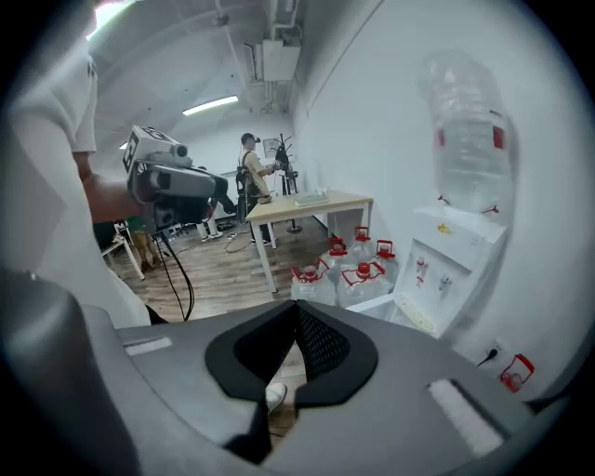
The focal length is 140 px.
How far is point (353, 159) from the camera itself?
114.6 centimetres

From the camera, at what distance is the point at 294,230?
2562mm

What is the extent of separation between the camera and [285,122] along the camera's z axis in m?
3.35

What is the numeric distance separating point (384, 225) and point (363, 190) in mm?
363

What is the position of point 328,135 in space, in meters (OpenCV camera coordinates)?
(0.384, -1.245, 1.532)

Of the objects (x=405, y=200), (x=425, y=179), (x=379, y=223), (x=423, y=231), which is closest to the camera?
(x=423, y=231)

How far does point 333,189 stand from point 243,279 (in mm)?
1550

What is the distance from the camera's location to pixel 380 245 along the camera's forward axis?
0.84 m

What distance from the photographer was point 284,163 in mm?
2343

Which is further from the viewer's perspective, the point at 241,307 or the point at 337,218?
the point at 337,218

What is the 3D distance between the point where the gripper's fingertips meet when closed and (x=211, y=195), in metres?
0.14

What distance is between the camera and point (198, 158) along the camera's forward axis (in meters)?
3.20

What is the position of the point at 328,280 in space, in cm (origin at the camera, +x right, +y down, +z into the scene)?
(16.5, 24.7, 72.8)

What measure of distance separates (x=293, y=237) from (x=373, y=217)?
1.45 meters

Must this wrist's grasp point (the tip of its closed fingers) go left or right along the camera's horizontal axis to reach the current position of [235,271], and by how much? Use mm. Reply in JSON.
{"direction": "left", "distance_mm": 780}

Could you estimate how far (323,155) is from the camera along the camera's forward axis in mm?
1841

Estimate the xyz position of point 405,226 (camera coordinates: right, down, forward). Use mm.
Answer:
(645, -49, 723)

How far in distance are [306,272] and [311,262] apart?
0.92m

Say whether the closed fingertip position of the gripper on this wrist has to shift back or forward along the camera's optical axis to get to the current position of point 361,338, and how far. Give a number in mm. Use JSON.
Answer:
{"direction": "back", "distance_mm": 45}

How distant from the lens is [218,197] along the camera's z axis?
148mm

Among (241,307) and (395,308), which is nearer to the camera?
(395,308)

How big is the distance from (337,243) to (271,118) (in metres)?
4.17

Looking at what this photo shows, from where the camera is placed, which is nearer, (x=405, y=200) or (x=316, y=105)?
(x=405, y=200)

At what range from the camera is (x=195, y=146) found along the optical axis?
3085mm

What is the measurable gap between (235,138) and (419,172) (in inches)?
168.23

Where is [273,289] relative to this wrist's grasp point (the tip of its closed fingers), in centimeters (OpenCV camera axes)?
(-21.7, 45.9, 114.1)

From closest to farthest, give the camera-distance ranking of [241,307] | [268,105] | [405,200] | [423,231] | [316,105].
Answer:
1. [423,231]
2. [405,200]
3. [241,307]
4. [316,105]
5. [268,105]
